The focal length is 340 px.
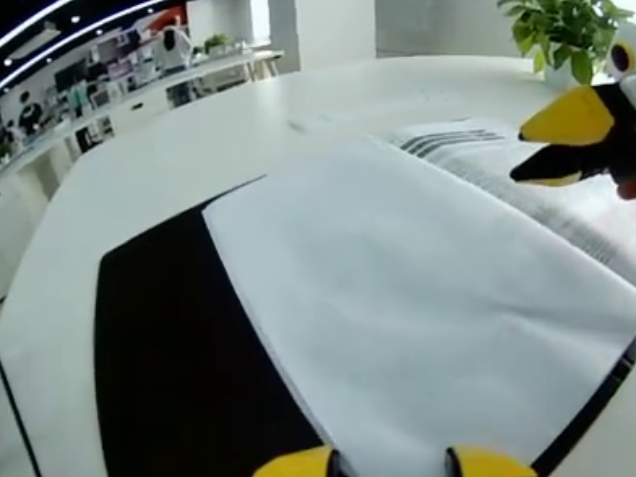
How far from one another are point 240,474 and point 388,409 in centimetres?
6.9

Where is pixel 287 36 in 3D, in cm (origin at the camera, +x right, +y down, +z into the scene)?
(-33.9, -170.6, 253.4)

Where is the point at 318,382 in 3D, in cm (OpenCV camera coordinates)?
(-0.1, 6.3, 14.4)

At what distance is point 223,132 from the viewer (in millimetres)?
511

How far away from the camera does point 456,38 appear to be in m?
2.506

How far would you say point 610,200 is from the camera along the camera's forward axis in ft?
0.690

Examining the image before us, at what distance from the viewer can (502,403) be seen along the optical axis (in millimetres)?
114

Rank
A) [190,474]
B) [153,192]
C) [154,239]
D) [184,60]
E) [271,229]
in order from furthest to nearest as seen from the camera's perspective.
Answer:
[184,60] > [153,192] > [154,239] > [271,229] > [190,474]

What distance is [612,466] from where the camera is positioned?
0.076m

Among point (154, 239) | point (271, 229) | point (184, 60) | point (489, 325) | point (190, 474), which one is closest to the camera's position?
point (190, 474)

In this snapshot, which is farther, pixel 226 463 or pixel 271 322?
pixel 271 322

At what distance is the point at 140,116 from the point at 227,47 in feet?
9.176

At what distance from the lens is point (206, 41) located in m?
4.428

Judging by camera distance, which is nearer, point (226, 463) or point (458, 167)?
point (226, 463)

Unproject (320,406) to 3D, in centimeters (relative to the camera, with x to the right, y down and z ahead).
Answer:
(-0.1, 7.1, 13.3)

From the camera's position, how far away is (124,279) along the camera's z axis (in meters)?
0.244

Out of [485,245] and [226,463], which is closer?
[226,463]

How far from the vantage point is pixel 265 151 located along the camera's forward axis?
0.397 meters

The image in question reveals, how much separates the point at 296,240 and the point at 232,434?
0.134 metres

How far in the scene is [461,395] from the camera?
0.122 m

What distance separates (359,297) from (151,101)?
7.418ft

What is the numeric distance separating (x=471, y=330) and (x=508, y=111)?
0.449 meters

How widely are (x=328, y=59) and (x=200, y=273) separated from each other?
2.875 metres
